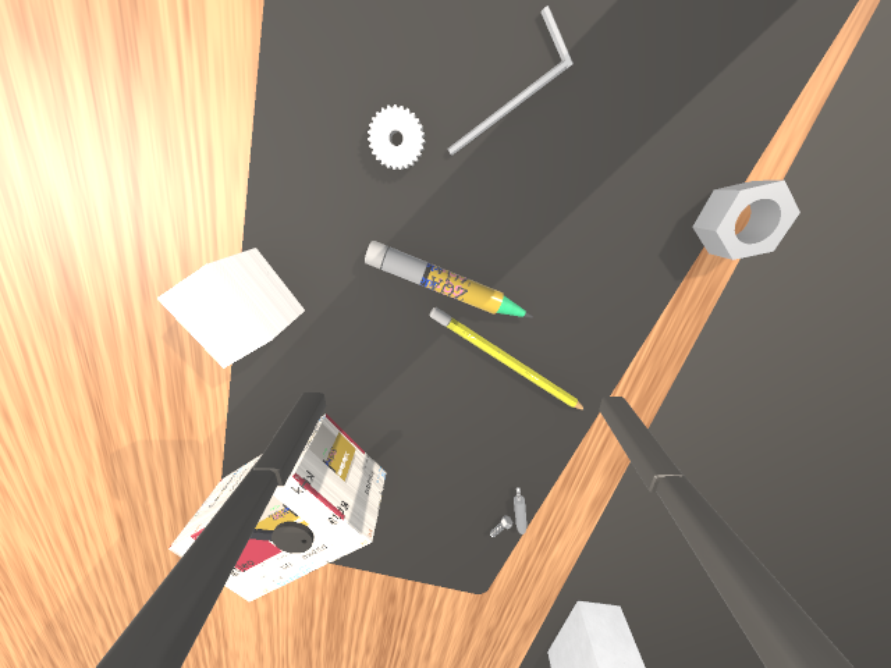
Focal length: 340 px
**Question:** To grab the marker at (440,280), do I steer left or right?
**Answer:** Left!

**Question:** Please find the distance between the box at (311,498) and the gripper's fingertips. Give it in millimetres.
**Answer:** Distance is 151 millimetres.

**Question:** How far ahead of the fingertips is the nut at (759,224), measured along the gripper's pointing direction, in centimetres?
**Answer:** 10.6 centimetres from the fingertips.

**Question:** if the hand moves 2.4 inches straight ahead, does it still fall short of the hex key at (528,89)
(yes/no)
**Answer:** yes

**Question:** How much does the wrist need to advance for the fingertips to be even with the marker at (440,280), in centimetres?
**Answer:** Still 9.7 centimetres.

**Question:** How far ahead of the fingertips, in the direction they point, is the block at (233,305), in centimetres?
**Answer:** The block at (233,305): 6.3 centimetres.

